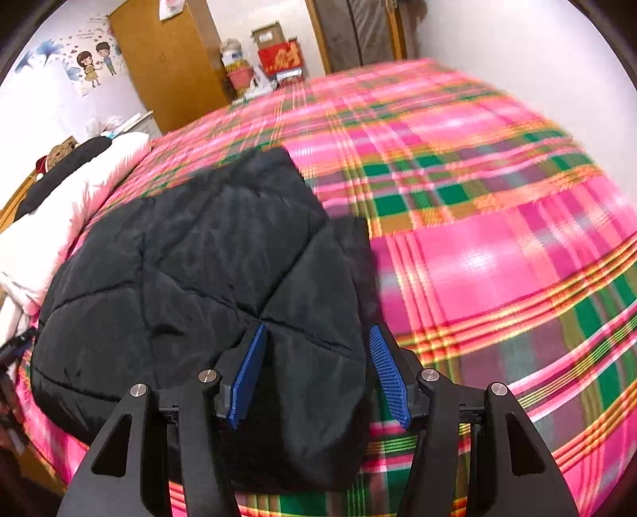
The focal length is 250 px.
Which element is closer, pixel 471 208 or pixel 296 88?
pixel 471 208

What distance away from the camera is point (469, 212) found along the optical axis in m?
0.226

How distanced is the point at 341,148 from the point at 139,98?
8.134 ft

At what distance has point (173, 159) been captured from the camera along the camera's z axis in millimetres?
631

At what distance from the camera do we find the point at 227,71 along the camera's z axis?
166.1 centimetres

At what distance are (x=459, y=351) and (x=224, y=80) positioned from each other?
8.352ft

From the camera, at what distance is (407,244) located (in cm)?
22.8

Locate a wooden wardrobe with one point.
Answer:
(167,67)

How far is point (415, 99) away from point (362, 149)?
0.260 meters

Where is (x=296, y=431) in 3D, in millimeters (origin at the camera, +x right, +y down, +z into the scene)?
(-10, 80, 99)

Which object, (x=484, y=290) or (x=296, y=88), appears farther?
(x=296, y=88)

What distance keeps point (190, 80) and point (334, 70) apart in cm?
153.9

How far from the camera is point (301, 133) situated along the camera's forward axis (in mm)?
457

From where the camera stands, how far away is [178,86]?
149.1 centimetres

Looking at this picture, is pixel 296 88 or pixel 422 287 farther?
pixel 296 88

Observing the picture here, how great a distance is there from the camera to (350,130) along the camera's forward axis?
1.355 ft

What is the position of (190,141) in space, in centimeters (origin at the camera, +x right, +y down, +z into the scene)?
(-45.4, -45.2, 71.1)

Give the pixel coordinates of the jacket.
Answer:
(191, 254)

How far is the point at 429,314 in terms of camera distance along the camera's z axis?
0.597ft
